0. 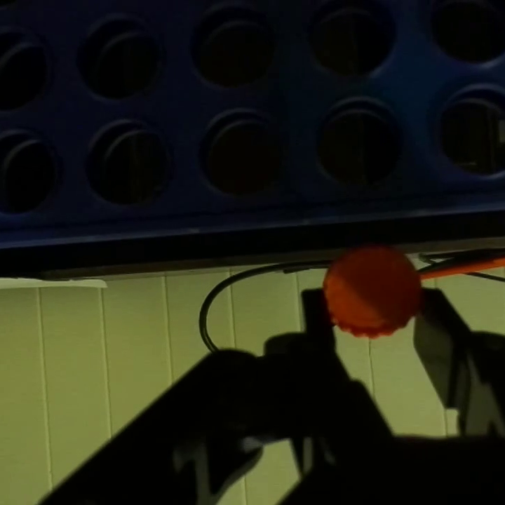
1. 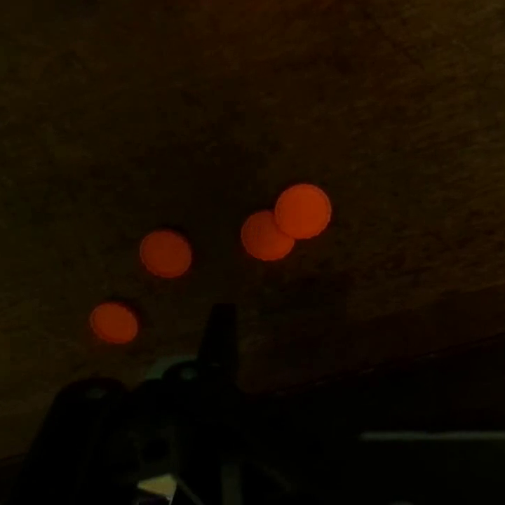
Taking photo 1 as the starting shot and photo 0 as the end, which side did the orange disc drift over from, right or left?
left
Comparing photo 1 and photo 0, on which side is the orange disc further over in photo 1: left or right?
left
